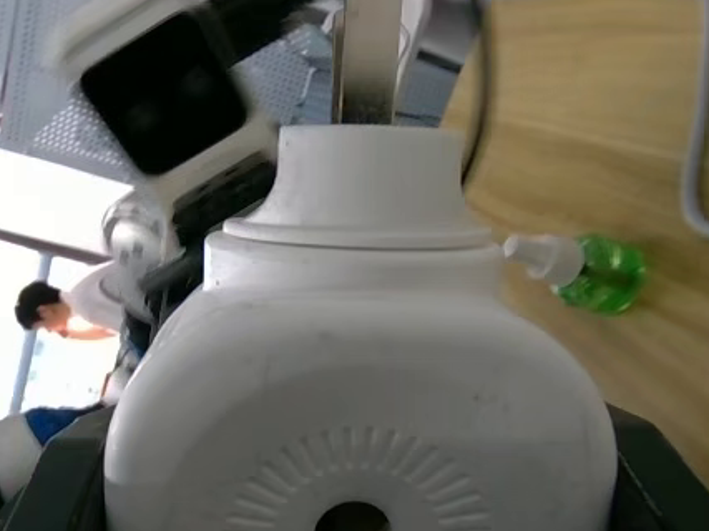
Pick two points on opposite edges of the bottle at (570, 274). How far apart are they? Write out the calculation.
True size ~ 3.8 cm
Opposite edges: (563, 300), (581, 236)
Apparent size = sqrt((581 - 563)**2 + (300 - 236)**2) = 66 px
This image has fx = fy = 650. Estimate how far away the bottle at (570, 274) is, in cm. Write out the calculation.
Depth = focal length * true size / apparent size = 650 * 3.8 / 66 = 37.4 cm
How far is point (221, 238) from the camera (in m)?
0.078
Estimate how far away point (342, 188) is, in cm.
7.0
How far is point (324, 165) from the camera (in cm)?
7.1
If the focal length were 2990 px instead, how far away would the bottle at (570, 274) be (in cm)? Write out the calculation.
Depth = focal length * true size / apparent size = 2990 * 3.8 / 66 = 172.2 cm
